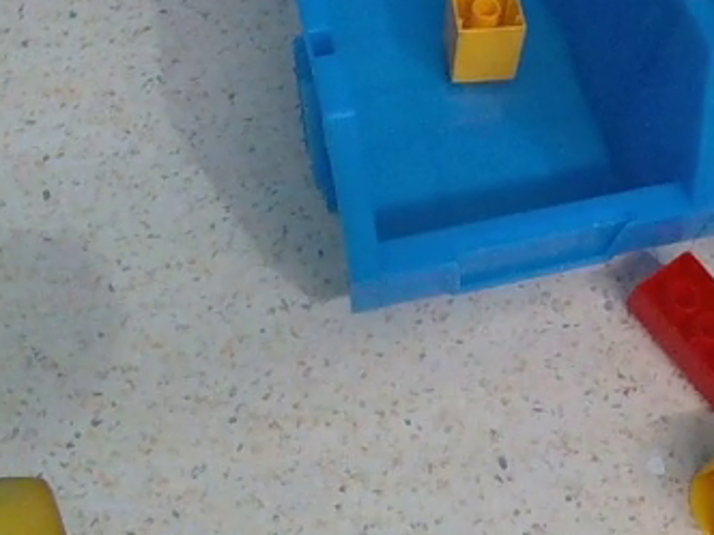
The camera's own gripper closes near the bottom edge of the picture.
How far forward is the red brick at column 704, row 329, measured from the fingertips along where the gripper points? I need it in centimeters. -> Around 22.6 cm.
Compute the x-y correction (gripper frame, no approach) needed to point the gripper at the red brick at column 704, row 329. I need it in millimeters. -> Right: 96 mm / down: 128 mm.
